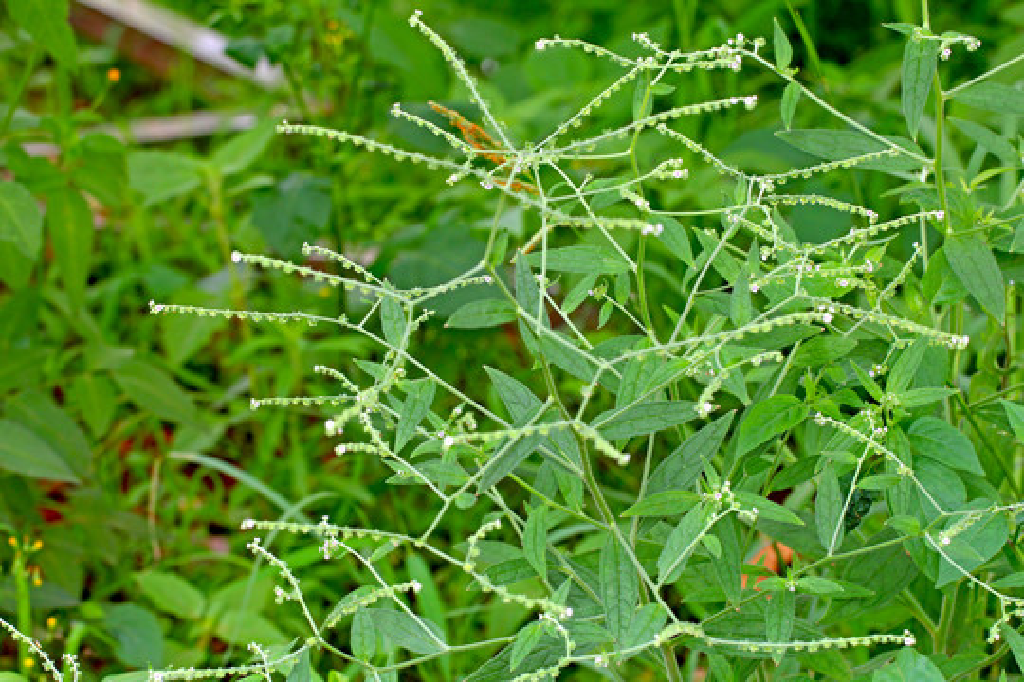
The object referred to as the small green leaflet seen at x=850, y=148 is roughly 2.2 in long.
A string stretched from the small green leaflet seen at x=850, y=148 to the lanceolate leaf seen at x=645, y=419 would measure 5.8 in.
